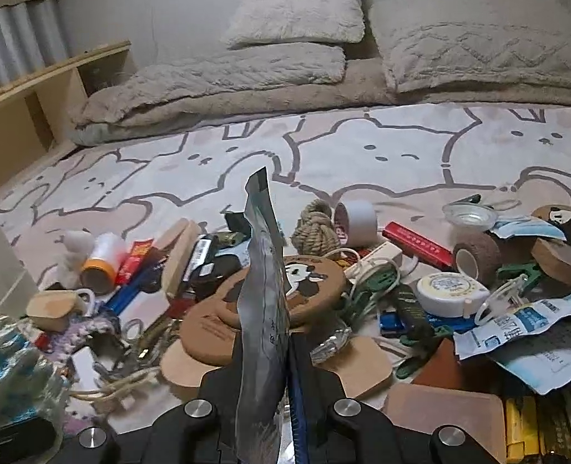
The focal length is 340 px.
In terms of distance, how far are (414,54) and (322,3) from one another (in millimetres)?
314

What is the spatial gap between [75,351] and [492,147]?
23.39 inches

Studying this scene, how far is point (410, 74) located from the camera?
2.234 feet

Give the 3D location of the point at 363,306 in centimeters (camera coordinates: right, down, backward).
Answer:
(5.9, 5.6, -24.9)

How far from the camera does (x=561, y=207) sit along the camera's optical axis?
0.294 metres

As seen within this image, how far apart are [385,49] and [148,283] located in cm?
81.0

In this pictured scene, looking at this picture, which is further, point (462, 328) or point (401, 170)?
point (401, 170)

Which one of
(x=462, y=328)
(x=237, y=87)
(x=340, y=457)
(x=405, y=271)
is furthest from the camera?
(x=237, y=87)

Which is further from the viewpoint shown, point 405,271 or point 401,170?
point 401,170

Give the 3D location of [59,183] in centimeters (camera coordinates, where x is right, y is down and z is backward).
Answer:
(-57.1, -13.3, -72.5)

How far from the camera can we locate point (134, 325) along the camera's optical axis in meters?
0.291

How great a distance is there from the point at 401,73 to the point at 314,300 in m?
0.673

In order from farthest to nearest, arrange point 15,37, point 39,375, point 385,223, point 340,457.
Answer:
1. point 15,37
2. point 385,223
3. point 39,375
4. point 340,457

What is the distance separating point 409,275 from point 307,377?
221 millimetres

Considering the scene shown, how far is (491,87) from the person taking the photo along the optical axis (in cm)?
63.4

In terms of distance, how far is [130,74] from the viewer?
4.078ft

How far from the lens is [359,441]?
6.3 centimetres

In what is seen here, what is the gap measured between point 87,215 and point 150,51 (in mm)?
970

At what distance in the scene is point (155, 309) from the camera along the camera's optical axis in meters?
0.311

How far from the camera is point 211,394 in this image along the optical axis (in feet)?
0.270

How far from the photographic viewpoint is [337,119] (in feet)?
2.068

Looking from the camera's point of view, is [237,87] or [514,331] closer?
[514,331]

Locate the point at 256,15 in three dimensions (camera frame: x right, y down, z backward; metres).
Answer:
(-0.076, -0.618, -0.831)
